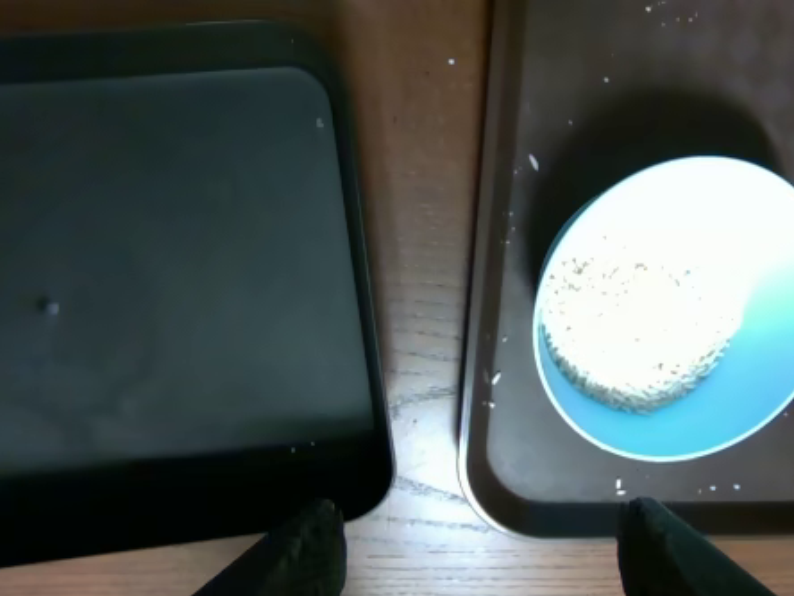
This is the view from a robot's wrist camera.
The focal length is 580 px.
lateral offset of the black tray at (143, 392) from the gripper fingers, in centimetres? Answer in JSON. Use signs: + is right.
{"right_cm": -14.3}

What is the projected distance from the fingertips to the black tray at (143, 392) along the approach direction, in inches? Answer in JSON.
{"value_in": 5.5}

